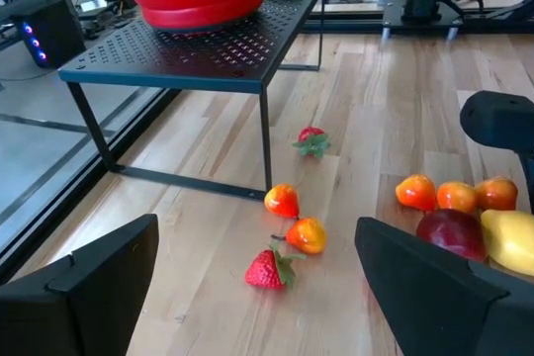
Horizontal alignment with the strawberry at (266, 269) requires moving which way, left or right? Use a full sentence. The side of the gripper that the strawberry at (266, 269) is on is the right.
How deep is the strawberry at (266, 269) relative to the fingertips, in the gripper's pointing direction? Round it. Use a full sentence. Moving straight along its axis, the tool tip reaches the level of the strawberry at (266, 269) after 12 centimeters.
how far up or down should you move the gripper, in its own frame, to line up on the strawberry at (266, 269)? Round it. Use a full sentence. For the arm to point straight at the strawberry at (266, 269), its up/down shift in the gripper's own frame is 10 centimeters down.
